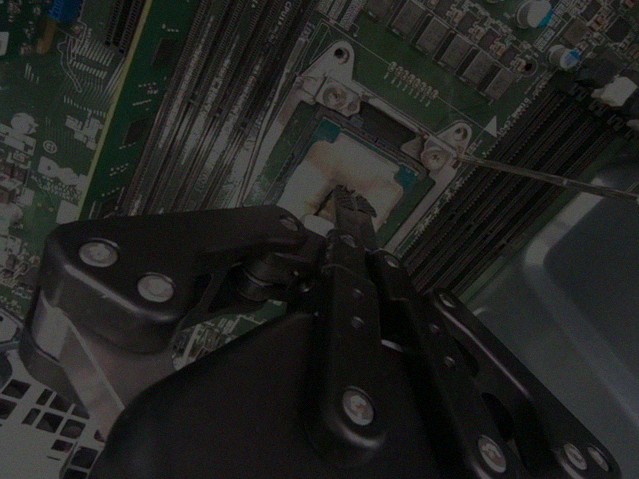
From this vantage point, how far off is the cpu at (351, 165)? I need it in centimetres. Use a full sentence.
The camera depth at the cpu at (351, 165) is 15.4 cm.
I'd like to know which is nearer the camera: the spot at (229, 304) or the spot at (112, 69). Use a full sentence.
For the spot at (229, 304) versus the spot at (112, 69), closer to the camera is the spot at (229, 304).
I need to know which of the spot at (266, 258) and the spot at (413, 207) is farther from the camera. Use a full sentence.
Of the spot at (266, 258) and the spot at (413, 207), the more remote from the camera is the spot at (413, 207).
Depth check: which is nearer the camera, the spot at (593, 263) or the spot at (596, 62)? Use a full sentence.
From the camera's viewpoint, the closer of the spot at (593, 263) and the spot at (596, 62) is the spot at (596, 62).
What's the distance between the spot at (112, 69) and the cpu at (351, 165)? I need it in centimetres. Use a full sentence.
A string stretched from the spot at (112, 69) to the cpu at (351, 165) would measure 9.4 cm.
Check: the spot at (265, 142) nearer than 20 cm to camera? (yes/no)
Yes.
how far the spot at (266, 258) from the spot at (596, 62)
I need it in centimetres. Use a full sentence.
The straight-line distance between the spot at (266, 258) and the spot at (596, 62) is 12.8 cm.
